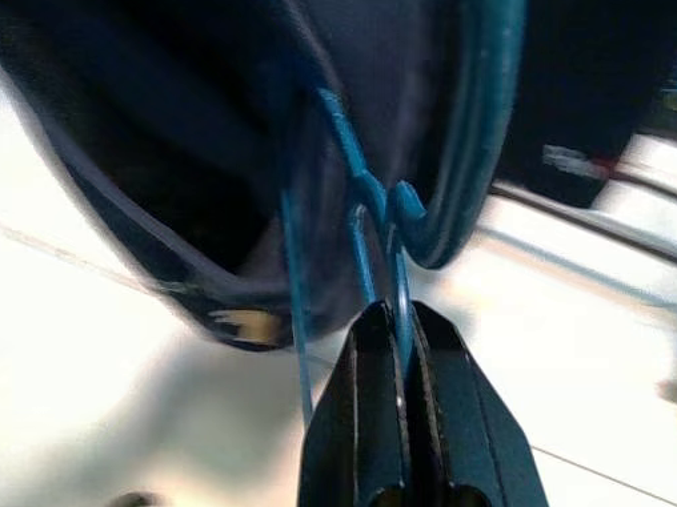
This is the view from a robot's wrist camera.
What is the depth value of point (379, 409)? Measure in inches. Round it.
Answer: Approximately 3 inches.
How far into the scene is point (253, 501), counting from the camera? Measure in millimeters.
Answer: Approximately 787 millimeters.
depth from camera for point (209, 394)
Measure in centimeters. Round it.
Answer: Approximately 84 centimeters.
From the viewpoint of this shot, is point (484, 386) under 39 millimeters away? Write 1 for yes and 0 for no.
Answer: 0
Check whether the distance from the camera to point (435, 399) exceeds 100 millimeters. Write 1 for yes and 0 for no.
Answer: 0
